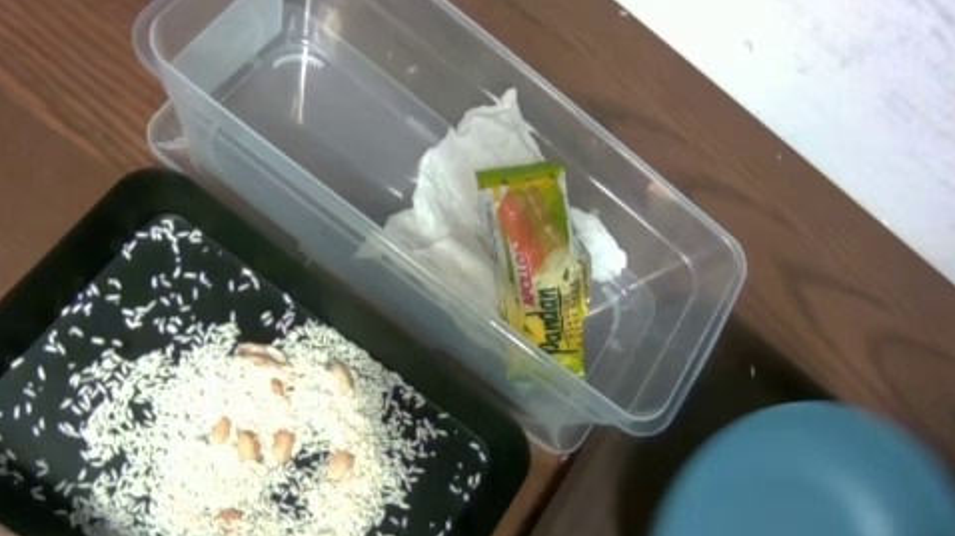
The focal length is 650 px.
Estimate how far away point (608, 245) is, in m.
0.41
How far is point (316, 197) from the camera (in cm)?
30.5
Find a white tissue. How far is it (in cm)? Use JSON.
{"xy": [438, 233], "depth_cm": 40.4}
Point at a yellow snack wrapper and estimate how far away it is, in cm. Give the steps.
Pixel: (540, 275)
Endpoints: (497, 280), (587, 264)
Apparent size = sqrt((587 - 497)^2 + (280 - 264)^2) = 91 px
True size ≈ 5.6 cm
Depth = focal length * true size / apparent size = 650 * 5.6 / 91 = 40.0 cm
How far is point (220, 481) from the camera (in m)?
0.36
